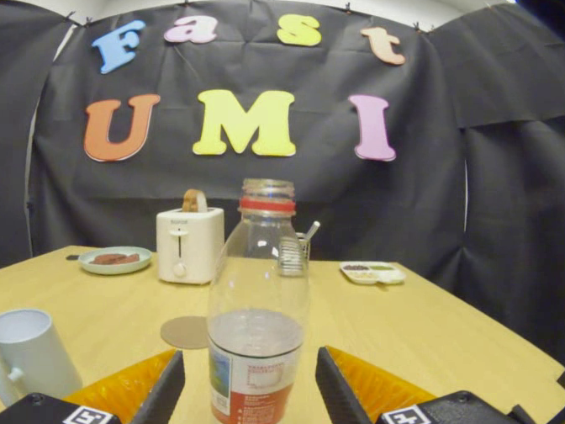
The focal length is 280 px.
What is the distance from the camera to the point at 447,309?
429 mm

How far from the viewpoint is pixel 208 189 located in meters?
0.886

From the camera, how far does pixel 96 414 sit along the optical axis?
0.048 m

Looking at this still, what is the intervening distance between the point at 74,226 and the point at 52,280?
506 millimetres

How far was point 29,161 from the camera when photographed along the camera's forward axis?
83.3 centimetres

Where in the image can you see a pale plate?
(115, 259)

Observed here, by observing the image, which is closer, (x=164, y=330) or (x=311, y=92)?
(x=164, y=330)

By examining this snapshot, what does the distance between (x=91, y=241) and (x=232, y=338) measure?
1004 mm

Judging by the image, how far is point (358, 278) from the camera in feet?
1.896

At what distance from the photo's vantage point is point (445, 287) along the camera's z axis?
3.019 feet

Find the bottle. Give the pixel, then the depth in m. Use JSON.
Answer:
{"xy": [256, 314], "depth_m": 0.137}

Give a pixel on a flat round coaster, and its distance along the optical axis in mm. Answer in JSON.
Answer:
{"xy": [185, 331], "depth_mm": 327}

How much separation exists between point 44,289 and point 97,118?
0.849 meters

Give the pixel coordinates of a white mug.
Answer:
[29,352]

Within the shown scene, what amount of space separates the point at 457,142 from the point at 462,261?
53.7 centimetres

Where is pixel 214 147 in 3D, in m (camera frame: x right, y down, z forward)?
(-0.223, -0.257, 0.901)

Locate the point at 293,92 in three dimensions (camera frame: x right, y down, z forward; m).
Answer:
(0.051, -0.515, 0.942)

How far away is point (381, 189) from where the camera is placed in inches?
36.33

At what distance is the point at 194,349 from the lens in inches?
11.31

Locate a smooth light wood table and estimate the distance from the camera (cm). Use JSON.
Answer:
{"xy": [443, 331], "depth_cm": 34.8}

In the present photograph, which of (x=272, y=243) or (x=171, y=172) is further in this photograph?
(x=171, y=172)

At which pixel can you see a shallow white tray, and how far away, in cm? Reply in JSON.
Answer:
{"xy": [372, 273], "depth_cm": 60.6}

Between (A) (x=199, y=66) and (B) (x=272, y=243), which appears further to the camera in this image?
(A) (x=199, y=66)
